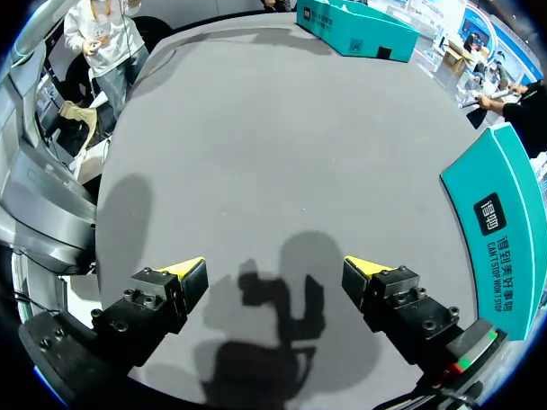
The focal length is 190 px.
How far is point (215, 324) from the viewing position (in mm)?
185

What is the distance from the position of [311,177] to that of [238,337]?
222 mm

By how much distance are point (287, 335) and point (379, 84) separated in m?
0.508

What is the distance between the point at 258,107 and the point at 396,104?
29.4 centimetres

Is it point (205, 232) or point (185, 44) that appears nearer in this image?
point (205, 232)

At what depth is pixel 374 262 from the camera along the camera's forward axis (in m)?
0.205

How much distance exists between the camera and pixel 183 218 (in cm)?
23.4

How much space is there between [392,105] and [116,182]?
22.29 inches

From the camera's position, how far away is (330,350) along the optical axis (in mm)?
169

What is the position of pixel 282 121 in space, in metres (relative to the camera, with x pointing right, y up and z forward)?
(0.014, 0.134, 0.287)

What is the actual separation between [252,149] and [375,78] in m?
0.367

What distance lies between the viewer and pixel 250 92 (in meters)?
0.319

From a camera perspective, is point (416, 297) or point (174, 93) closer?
point (416, 297)

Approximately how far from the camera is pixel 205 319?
187 millimetres

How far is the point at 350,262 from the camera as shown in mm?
99

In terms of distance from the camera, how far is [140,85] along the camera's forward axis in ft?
1.230

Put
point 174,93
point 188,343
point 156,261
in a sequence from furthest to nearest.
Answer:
point 174,93, point 156,261, point 188,343

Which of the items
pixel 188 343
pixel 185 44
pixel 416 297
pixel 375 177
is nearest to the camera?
pixel 416 297

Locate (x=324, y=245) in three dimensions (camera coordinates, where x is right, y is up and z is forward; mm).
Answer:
(60, -48, 217)

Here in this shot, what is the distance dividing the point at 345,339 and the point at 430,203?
234 mm

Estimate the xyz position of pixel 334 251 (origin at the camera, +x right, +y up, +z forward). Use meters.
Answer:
(0.071, -0.056, 0.214)

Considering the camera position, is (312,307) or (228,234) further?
(228,234)

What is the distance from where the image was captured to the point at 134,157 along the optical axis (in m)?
0.276
